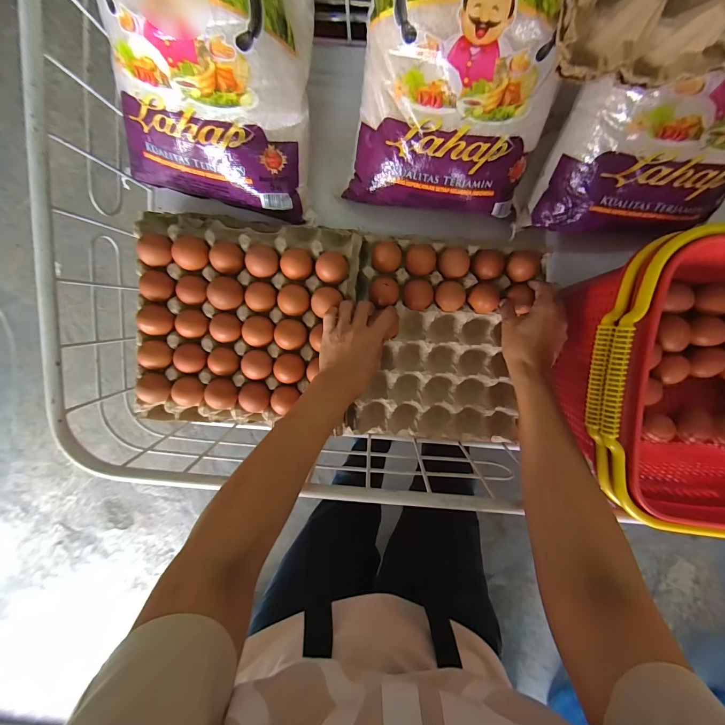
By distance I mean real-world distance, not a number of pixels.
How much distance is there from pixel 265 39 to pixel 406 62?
0.147 m

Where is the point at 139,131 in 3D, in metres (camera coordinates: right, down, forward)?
(-0.272, -0.282, 0.412)

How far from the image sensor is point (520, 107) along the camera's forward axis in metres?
0.365

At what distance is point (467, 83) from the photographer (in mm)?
345

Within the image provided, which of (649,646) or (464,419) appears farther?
(464,419)

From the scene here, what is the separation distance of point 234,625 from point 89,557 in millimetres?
1615

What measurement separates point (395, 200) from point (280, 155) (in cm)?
15.7

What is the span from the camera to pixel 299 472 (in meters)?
0.340

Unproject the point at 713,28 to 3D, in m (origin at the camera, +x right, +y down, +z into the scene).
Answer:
(0.255, -0.243, 0.245)

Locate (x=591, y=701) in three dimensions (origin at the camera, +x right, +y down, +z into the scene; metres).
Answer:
(0.159, 0.236, 0.236)

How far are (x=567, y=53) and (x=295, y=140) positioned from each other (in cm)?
30.6

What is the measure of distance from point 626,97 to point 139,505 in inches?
67.19

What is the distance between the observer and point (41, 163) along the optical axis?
1.152 ft

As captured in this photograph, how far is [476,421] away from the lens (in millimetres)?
543

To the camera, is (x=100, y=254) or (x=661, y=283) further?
(x=100, y=254)

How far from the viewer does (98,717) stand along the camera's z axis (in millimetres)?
167

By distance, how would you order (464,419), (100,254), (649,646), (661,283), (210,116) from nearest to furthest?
(649,646), (661,283), (210,116), (100,254), (464,419)

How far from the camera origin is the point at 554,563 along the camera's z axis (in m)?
0.302

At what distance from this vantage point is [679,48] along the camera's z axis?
0.260 m

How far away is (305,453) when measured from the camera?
0.354 meters

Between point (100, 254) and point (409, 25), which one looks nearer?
point (409, 25)

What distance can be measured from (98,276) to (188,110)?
23.6 centimetres

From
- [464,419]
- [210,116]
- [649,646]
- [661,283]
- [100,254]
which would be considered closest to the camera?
[649,646]
